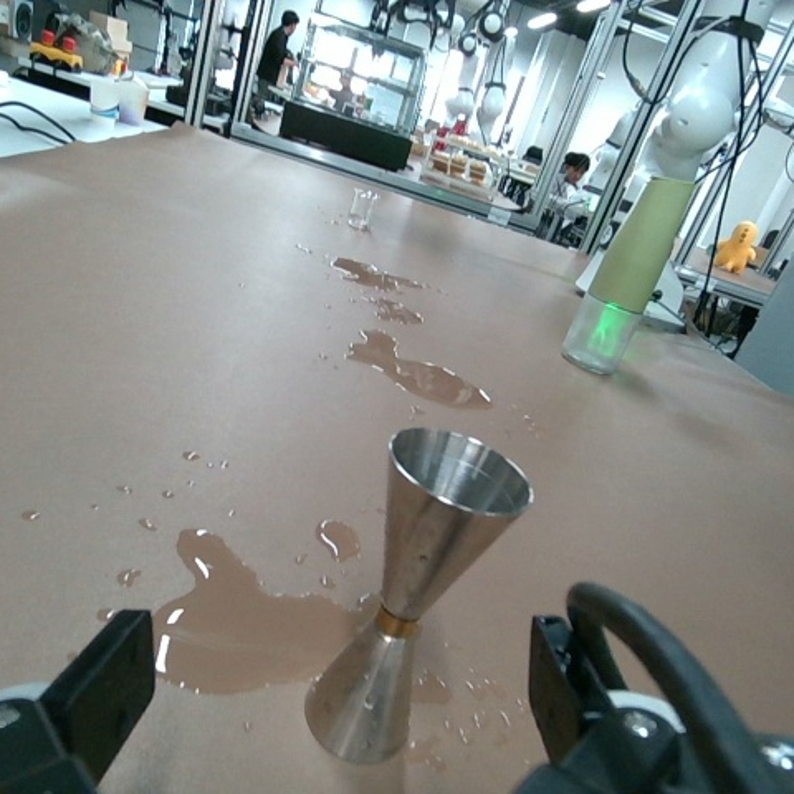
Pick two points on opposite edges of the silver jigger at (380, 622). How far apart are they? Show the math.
Real size ≈ 12.5 cm
Endpoints: (319, 740), (477, 440)
Size in pixels = √((477 - 319)² + (740 - 440)²) = 339 px
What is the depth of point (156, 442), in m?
0.37
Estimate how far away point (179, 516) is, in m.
0.32
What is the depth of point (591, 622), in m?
0.13
